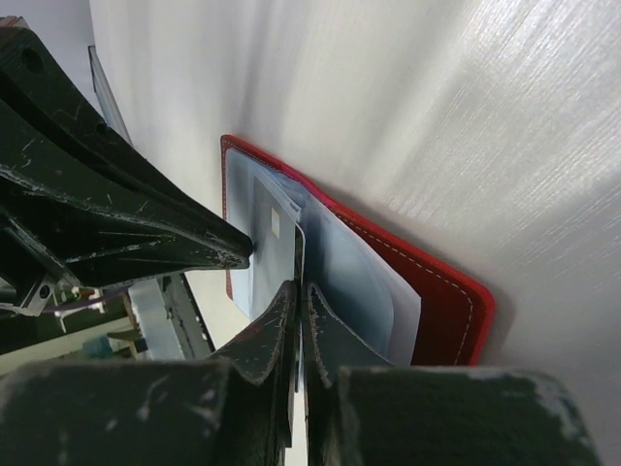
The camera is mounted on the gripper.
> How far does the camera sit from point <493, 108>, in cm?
Around 8.0 centimetres.
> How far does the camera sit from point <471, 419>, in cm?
Around 3.1 centimetres.
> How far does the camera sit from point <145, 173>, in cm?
Around 16.1 centimetres.
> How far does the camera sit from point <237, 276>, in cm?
Around 21.8 centimetres.
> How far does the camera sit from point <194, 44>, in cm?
Around 21.6 centimetres.
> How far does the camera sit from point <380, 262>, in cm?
Around 11.5 centimetres.
